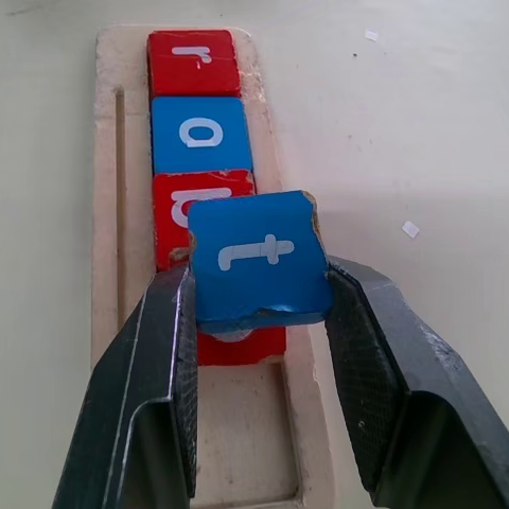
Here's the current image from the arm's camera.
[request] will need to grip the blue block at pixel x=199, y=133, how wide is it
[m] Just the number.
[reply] 0.032
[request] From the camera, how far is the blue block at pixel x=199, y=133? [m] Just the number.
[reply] 0.139
